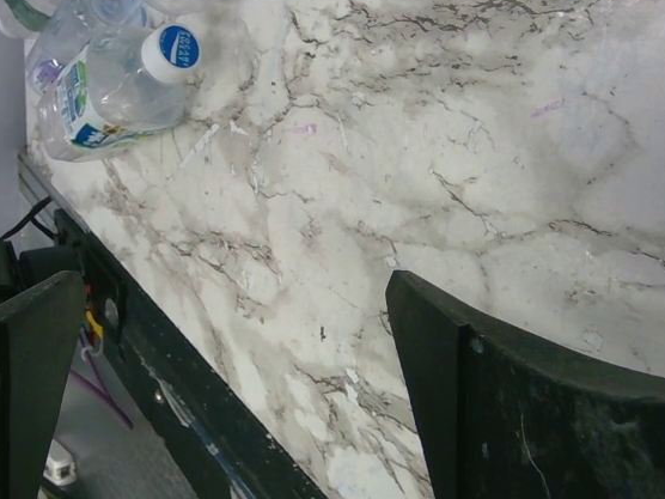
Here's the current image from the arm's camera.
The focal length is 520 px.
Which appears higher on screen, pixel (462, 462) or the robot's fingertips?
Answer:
The robot's fingertips
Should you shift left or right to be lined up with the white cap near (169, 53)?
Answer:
Left
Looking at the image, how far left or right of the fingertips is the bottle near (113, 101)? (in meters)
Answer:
0.078 meters to the left
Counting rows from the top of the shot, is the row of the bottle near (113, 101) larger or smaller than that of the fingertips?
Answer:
Smaller
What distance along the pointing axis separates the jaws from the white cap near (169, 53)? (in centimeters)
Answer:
Roughly 17.1 centimeters
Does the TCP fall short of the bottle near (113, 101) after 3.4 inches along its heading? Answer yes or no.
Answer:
Yes
